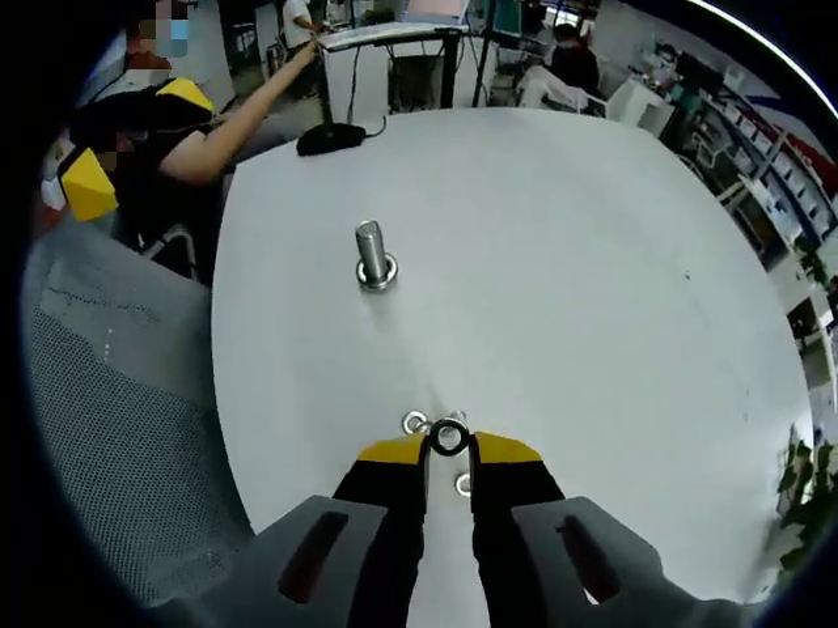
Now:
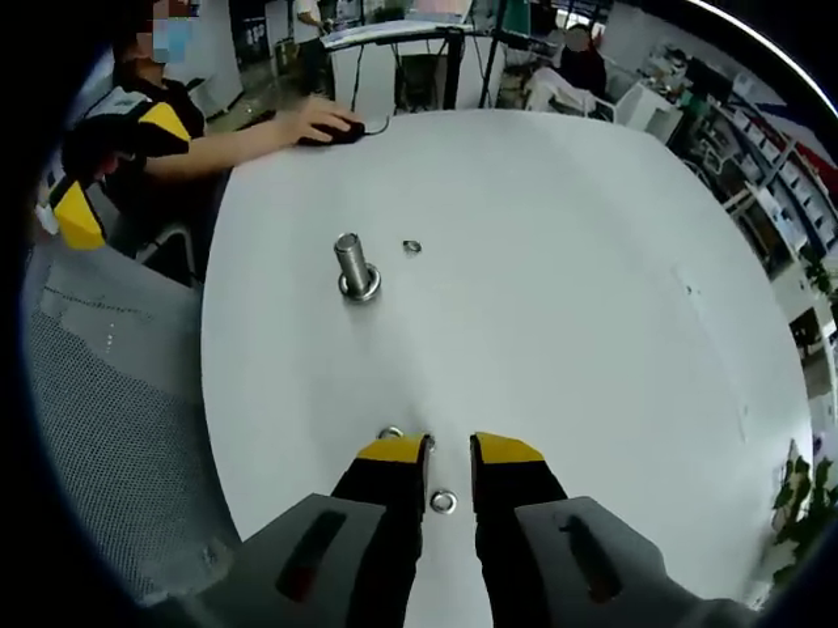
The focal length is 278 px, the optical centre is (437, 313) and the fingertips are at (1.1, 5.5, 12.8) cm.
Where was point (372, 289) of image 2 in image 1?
[389, 278]
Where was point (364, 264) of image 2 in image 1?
[383, 253]
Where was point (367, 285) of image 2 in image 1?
[384, 274]
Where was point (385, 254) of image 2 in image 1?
[397, 246]
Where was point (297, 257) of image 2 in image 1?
[310, 250]
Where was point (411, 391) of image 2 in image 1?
[426, 382]
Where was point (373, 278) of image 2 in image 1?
[390, 267]
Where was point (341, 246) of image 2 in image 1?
[363, 233]
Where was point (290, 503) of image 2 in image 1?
[291, 505]
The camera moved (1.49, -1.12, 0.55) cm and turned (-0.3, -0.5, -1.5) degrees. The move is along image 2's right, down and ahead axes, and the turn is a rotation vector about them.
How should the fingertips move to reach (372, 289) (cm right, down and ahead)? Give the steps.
In image 1: (389, 278)
Lens distortion: too large to triangulate
Estimated depth ≈ 22.5 cm
Right of the camera = (x − centre x) × depth / focal length = (372 − 437) × 22.5 / 278 = -5.3 cm
Down from the camera = (y − centre y) × depth / focal length = (289 − 313) × 22.5 / 278 = -1.9 cm
Offset = (right, down, depth) − fingertips = (-5.3, -1.9, 22.5) − (1.1, 5.5, 12.8) = (-6.4, -7.4, 9.7) cm
Between the fingers? no
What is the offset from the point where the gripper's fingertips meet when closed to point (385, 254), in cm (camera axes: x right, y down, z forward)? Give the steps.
In image 1: (397, 246)
Lens distortion: small
Without the rotation = (397, 246) rotated by (0.3, 0.5, 1.5) degrees = (401, 244)
Parallax in x = 401 − 385 = 16 px
Pixels from centre = 401 − 437 = -36 px
Depth = (focal length × move right − pixels from centre × move ahead) / parallax = (278 × 1.49 − (-36) × 0.55) / 16 = (414.22 − (-19.8)) / 16 = 434.02 / 16 = 27.1 cm
Right of the camera ≈ -5.3 cm
Down from the camera ≈ -5.9 cm
Offset = (right, down, depth) − fingertips = (-5.3, -5.9, 27.1) − (1.1, 5.5, 12.8) = (-6.4, -11.4, 14.3) cm
Between the fingers? no
